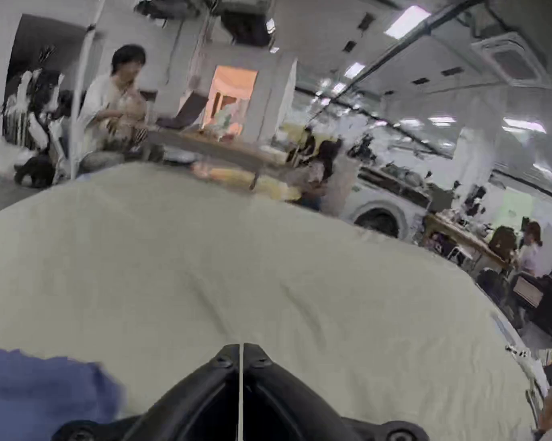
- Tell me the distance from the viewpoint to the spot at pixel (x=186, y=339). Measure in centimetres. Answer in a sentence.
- Seen from the camera, the spot at pixel (x=186, y=339) lies at a depth of 25.2 cm.
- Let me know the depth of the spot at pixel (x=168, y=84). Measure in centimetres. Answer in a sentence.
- The depth of the spot at pixel (x=168, y=84) is 464.5 cm.
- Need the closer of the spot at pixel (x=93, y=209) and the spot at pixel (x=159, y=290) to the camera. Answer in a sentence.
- Of the spot at pixel (x=159, y=290) and the spot at pixel (x=93, y=209), the one nearer the lens is the spot at pixel (x=159, y=290).
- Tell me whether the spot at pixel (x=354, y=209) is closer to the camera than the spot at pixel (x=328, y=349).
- no
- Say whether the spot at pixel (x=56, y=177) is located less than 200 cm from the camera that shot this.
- yes
